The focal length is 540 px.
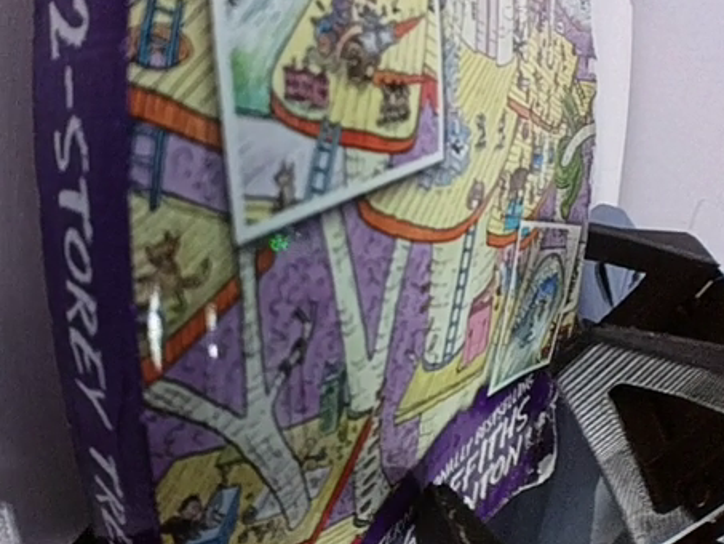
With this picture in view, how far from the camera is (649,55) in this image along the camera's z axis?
0.624m

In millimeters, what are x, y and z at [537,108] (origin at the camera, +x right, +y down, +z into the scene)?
(36, -32, 102)

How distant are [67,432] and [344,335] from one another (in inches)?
1.91

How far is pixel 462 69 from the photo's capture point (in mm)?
80

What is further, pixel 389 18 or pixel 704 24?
pixel 704 24

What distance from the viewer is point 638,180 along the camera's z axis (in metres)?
0.658

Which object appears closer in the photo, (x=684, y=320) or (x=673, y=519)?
(x=673, y=519)

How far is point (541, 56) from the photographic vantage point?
0.101m

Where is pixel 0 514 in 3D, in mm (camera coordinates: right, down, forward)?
(-55, 40, 67)

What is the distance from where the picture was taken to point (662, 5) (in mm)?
604

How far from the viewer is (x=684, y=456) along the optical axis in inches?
5.01

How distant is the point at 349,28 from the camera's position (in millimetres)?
60

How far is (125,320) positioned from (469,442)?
7.9 centimetres

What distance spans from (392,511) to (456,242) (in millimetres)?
48

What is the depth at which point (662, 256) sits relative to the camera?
6.31 inches

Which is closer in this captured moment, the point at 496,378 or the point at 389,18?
the point at 389,18

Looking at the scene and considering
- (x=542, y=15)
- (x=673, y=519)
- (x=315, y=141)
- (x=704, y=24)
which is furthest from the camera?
(x=704, y=24)

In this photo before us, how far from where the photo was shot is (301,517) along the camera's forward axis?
0.230ft

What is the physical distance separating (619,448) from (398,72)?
106 millimetres

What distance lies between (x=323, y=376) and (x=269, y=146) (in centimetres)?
3.0

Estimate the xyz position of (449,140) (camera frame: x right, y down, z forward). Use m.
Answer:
(0.014, -0.020, 0.080)

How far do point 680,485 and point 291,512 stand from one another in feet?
0.380

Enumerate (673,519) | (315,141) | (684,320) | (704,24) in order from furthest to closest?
(704,24), (684,320), (673,519), (315,141)
